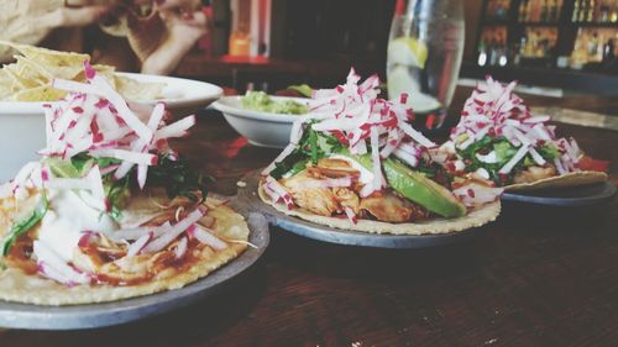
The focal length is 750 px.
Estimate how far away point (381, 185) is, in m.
0.439
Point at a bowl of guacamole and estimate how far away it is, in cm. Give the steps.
Location: (262, 116)
Endpoints: (213, 106), (308, 111)
Size in the image = √((308 - 213)² + (111 - 106)²) = 95 px
Real size ≈ 8.1 cm
Distance = focal length × real size / size in the image = 750 × 8.1 / 95 = 63.9 cm
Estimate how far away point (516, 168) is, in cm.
55.9
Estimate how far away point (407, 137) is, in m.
0.479
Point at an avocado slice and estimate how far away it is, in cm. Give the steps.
Location: (415, 187)
Endpoints: (345, 150), (464, 214)
Size in the image = √((464 - 345)² + (214 - 150)²) = 135 px
Real size ≈ 7.8 cm
Distance = focal length × real size / size in the image = 750 × 7.8 / 135 = 43.3 cm
